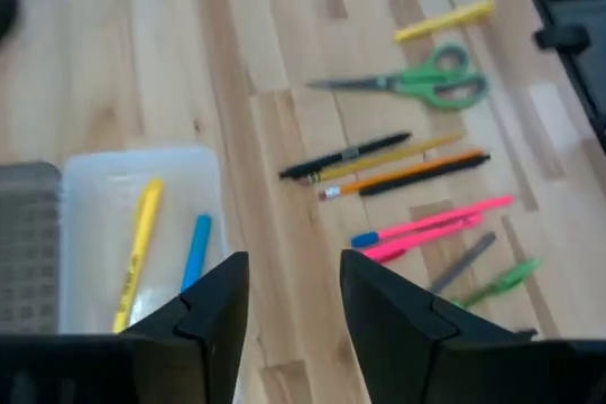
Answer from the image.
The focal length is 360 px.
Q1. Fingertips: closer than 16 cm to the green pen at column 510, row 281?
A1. no

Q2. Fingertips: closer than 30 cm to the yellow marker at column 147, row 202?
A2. yes

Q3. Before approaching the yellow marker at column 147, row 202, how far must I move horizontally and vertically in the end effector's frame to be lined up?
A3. 11.6 cm left and 5.5 cm down

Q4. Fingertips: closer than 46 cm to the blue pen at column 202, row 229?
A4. yes

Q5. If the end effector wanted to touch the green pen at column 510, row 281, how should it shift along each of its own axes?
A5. 22.0 cm right, 12.6 cm down and 19.7 cm forward

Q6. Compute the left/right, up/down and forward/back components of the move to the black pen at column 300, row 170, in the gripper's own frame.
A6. 2.4 cm right, 3.3 cm down and 25.0 cm forward

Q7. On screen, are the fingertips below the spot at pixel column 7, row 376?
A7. no

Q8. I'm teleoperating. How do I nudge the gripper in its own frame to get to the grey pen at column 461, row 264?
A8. 17.7 cm right, 11.4 cm down and 20.8 cm forward

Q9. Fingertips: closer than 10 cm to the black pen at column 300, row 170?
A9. no

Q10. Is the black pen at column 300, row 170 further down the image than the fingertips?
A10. no

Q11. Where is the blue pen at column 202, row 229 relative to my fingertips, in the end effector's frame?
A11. 6.6 cm left, 7.7 cm down and 20.4 cm forward

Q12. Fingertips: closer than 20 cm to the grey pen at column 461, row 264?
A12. no

